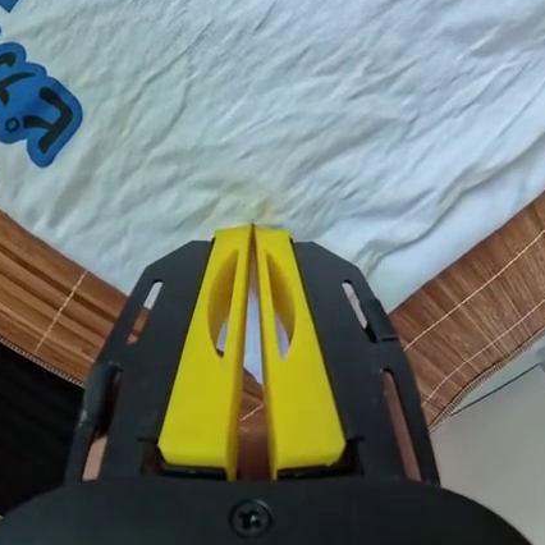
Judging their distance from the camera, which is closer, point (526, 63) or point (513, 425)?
point (526, 63)

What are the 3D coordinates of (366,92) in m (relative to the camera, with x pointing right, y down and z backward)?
(0.059, -0.110, -0.199)

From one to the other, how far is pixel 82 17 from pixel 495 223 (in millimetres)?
324

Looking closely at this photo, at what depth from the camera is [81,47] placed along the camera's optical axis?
0.161m

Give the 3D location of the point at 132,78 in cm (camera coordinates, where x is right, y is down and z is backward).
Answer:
(-8.1, -11.1, -17.8)

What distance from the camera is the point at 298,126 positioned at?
0.206 meters

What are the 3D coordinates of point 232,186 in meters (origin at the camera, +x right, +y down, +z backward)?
(-0.025, -0.054, -0.219)

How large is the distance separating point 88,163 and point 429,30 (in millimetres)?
226

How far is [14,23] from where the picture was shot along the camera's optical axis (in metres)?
0.142

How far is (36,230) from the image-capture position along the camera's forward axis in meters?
0.192

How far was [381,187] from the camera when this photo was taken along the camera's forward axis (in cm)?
23.2

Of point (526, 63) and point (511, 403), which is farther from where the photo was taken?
point (511, 403)

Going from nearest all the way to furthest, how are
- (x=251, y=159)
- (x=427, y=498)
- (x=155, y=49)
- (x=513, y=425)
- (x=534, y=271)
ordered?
1. (x=427, y=498)
2. (x=155, y=49)
3. (x=251, y=159)
4. (x=534, y=271)
5. (x=513, y=425)

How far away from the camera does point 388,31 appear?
0.584 ft

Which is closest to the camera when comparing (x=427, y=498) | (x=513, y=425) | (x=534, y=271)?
(x=427, y=498)

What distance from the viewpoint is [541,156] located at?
0.227 metres

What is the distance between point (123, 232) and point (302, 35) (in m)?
0.162

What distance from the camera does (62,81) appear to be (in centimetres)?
16.7

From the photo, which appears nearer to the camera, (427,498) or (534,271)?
(427,498)

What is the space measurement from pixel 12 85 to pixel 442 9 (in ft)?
0.870

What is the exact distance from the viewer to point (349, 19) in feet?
0.569

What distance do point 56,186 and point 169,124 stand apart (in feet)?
0.257

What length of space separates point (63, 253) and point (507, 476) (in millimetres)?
2341
